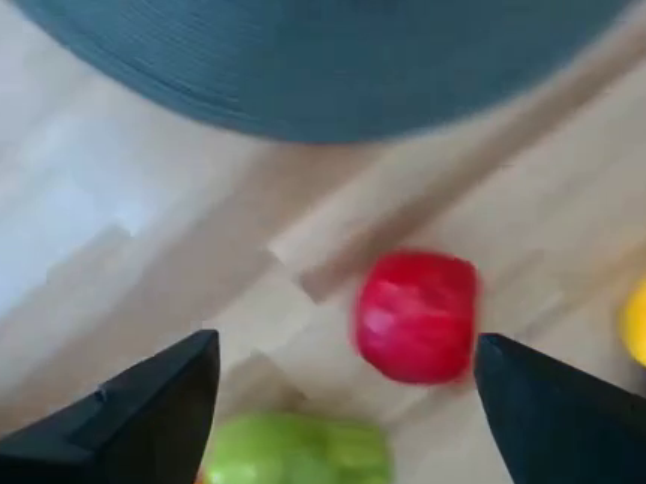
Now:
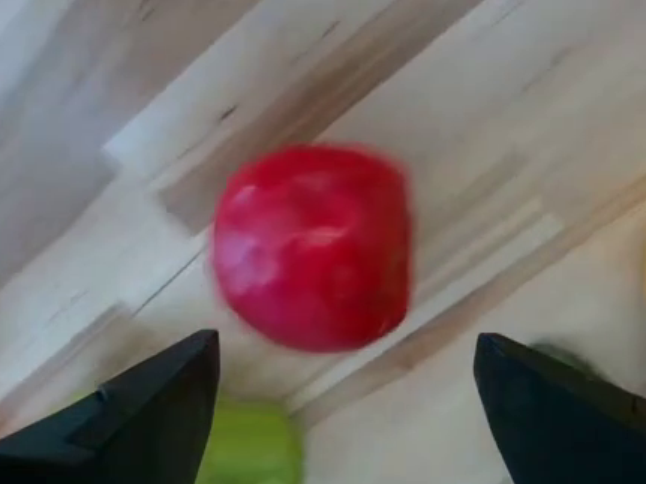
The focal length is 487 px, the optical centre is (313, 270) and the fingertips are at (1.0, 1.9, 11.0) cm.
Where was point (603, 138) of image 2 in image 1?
[591, 240]
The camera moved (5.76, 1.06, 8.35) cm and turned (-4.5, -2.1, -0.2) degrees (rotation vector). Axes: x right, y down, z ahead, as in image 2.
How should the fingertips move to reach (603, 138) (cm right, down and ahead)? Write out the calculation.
Same point in image 1: (591, 240)
Lens distortion: small
With the camera's turn undone = (591, 240) rotated by (4.5, 2.1, 0.2) degrees = (618, 201)
Disparity in y = 201 - 138 = 63 px
Pixels from centre = 201 - 270 = -69 px
Depth = (focal length * move down - pixels from centre * move ahead) / disparity = (487 * 1.06 - (-69) * 8.35) / 63 = (516.22 - (-576.15)) / 63 = 1092.37 / 63 = 17.3 cm
Right of the camera = (x - centre x) * depth / focal length = (603 - 313) * 17.3 / 487 = 10.3 cm
Down from the camera = (y - centre y) * depth / focal length = (138 - 270) * 17.3 / 487 = -4.7 cm
Offset = (right, down, depth) - fingertips = (10.3, -4.7, 17.3) - (1.0, 1.9, 11.0) = (9.3, -6.6, 6.3) cm
Between the fingers? no
